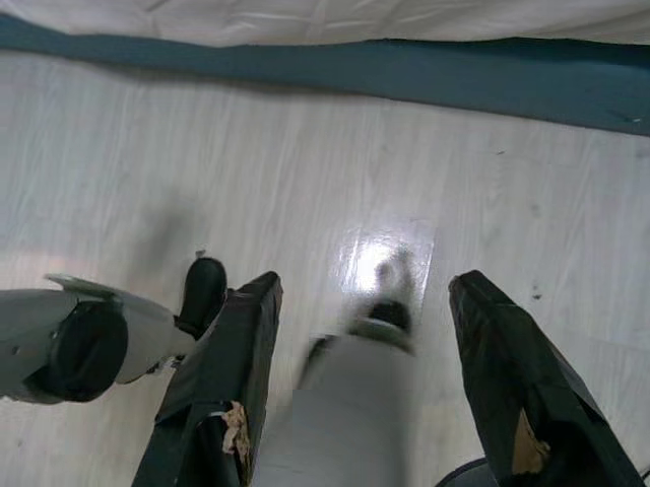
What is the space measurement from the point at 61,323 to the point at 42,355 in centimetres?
2.6

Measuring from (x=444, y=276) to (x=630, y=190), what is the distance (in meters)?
0.301

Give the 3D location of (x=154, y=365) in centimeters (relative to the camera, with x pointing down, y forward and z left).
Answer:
(14.6, 46.2, 18.9)

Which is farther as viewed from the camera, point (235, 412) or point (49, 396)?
point (49, 396)

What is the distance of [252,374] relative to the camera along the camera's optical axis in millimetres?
70

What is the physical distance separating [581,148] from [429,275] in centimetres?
29.8

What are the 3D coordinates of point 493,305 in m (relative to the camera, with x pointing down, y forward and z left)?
(0.014, 0.084, -0.035)

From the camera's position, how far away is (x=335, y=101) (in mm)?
670

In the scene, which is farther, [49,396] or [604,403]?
[604,403]

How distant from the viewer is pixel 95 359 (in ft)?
1.108

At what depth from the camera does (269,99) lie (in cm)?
68.7

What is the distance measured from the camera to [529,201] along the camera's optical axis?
2.035 ft

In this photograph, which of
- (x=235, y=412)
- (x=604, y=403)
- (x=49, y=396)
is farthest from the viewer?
(x=604, y=403)

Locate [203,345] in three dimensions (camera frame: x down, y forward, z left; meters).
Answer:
(0.020, 0.075, 0.022)

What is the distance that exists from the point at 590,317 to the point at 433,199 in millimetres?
288

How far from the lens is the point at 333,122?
26.31 inches

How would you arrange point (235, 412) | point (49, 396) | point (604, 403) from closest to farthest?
1. point (235, 412)
2. point (49, 396)
3. point (604, 403)

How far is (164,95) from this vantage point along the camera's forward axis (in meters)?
0.717

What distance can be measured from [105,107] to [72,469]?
61.7 centimetres

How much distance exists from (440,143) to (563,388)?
2.029 ft

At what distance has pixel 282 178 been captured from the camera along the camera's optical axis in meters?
0.674

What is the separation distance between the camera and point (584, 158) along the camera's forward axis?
2.019 ft

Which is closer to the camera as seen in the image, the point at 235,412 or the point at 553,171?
the point at 235,412
